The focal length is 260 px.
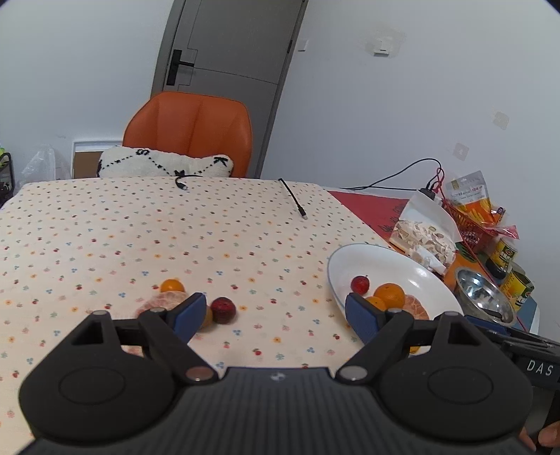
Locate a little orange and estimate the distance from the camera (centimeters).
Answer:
(172, 285), 23.3 centimeters

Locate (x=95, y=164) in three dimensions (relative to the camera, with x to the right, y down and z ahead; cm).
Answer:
(-110.9, -38.8, 126.8)

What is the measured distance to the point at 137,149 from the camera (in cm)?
76.1

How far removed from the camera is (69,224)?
0.938 ft

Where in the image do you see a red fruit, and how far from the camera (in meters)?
(223, 309), 0.230 meters

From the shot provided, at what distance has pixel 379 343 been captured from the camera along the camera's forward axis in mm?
74

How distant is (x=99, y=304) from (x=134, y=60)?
5.195ft

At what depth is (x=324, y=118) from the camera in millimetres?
1347

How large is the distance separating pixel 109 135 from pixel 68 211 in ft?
4.460

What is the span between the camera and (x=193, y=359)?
6.5 centimetres

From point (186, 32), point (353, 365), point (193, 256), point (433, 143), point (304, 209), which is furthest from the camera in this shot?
point (186, 32)

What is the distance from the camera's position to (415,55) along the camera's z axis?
816mm

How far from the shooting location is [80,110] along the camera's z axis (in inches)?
44.23

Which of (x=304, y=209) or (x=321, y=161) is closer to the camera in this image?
(x=304, y=209)

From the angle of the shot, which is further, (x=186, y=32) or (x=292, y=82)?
(x=292, y=82)

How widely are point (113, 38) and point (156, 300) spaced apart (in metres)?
1.659

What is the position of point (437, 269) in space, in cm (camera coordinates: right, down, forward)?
(28.3, 7.3, 40.8)

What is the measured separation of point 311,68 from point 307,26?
1.286 ft

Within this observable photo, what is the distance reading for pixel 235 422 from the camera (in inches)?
1.67
